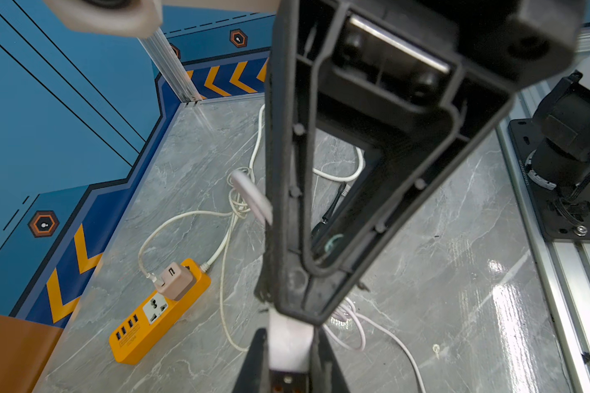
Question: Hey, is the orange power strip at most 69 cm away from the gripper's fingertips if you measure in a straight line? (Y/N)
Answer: Y

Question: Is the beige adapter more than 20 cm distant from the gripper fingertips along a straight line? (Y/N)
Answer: Y

